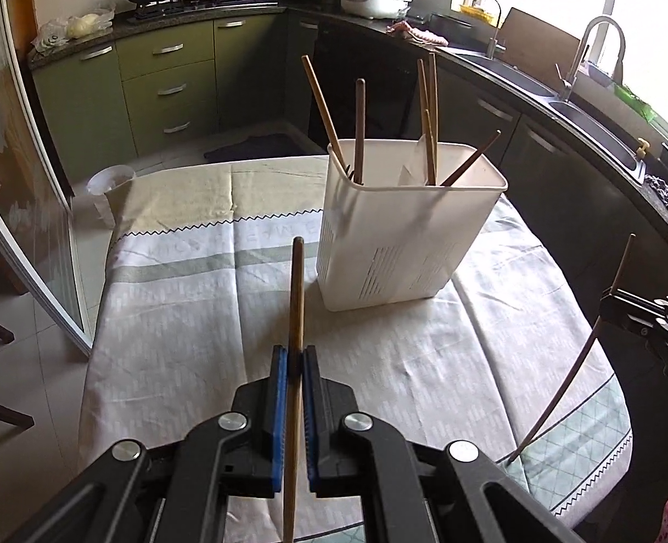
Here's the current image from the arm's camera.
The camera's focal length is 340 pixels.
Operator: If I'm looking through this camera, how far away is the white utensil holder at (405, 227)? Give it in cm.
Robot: 25.1 centimeters
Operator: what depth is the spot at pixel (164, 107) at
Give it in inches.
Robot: 54.1 inches
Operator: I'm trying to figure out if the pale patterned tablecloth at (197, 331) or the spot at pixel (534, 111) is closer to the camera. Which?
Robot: the pale patterned tablecloth at (197, 331)
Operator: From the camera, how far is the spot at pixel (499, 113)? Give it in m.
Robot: 0.836 meters
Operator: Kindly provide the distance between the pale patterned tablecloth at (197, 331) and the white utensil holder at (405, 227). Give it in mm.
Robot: 209 millimeters
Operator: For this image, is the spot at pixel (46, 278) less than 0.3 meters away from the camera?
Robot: no
